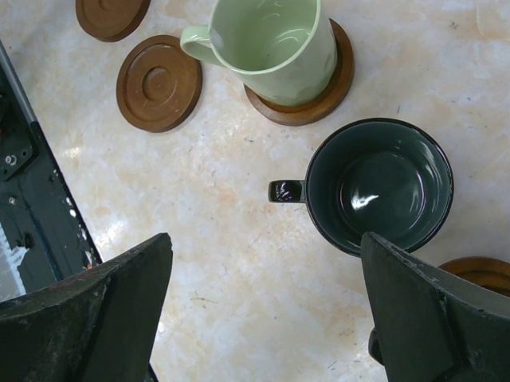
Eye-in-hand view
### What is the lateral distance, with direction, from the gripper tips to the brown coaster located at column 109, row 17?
197 millimetres left.

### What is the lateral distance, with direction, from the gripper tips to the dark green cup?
90 millimetres right.

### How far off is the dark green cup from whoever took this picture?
291 millimetres.

